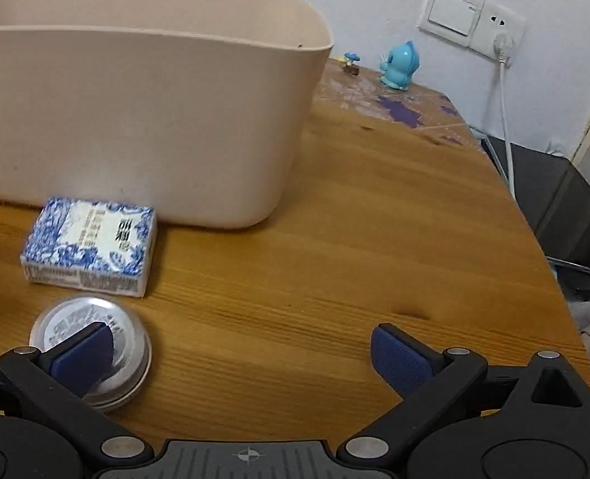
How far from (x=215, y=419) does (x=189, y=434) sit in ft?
0.045

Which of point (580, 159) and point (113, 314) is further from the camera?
point (580, 159)

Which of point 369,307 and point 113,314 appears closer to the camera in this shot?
point 113,314

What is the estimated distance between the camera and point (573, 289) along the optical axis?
403 millimetres

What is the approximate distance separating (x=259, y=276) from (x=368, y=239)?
87 mm

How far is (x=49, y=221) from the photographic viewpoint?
0.610ft

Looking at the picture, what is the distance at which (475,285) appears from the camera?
27.0cm

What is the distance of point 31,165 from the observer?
18.3 cm

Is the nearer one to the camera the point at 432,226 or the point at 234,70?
the point at 234,70

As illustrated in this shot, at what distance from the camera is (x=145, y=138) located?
18.1 centimetres

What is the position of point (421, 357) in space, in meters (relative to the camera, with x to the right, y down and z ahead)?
(0.034, 0.031, 0.105)

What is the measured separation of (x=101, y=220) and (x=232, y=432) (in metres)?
0.121

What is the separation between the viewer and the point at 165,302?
0.198 metres

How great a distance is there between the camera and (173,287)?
8.07 inches

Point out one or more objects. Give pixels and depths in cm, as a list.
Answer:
- table [306, 231]: 26.6 cm

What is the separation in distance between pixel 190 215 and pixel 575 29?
27.11 inches

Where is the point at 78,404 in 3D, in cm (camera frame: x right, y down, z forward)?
(-3.9, 3.1, 6.5)

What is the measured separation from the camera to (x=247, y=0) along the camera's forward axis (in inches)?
12.06
